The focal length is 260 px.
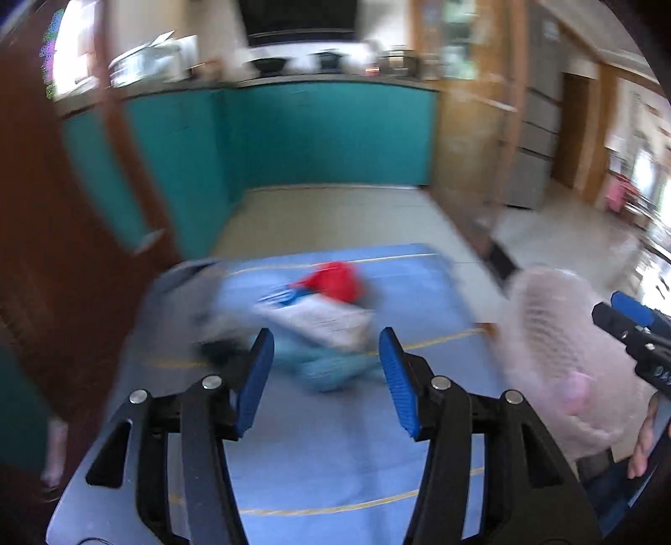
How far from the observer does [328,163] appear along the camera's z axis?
1.61 m

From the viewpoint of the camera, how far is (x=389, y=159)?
1.60 meters

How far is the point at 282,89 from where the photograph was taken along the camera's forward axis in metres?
1.28

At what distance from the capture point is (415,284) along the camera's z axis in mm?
332

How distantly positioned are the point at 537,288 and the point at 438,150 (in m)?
1.51

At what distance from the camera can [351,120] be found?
1429 mm

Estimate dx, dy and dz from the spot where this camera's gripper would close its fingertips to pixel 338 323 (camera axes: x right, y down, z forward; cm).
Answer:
(1.2, 1.4, 9.8)

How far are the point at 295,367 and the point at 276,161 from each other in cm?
160.8

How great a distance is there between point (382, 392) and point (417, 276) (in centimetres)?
17.8

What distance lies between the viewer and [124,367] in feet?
0.61

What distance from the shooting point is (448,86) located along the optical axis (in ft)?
3.82

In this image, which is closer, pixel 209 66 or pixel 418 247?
pixel 418 247

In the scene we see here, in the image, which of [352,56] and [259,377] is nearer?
[259,377]

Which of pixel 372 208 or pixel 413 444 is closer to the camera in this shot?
pixel 413 444

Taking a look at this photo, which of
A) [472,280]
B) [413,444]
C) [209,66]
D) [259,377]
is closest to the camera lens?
[259,377]

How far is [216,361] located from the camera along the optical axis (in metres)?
0.23

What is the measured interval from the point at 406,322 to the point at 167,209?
358mm

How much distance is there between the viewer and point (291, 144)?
1.52m

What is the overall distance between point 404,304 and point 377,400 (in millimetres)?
131

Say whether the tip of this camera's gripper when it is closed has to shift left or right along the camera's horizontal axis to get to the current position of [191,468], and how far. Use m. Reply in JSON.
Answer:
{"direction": "left", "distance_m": 0.030}

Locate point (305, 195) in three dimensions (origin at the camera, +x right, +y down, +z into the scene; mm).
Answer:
(-129, -483, 1625)

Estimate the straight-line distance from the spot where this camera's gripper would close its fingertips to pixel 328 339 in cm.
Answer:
9.4

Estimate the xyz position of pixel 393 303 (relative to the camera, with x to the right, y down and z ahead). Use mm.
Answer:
(84, 42, 309)

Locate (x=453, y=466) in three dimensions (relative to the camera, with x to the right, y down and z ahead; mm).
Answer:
(29, 45, 41)

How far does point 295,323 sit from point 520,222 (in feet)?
6.33

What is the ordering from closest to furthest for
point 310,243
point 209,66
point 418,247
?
point 418,247, point 310,243, point 209,66

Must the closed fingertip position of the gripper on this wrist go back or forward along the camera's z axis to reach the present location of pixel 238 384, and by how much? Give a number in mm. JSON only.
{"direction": "back", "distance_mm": 55}
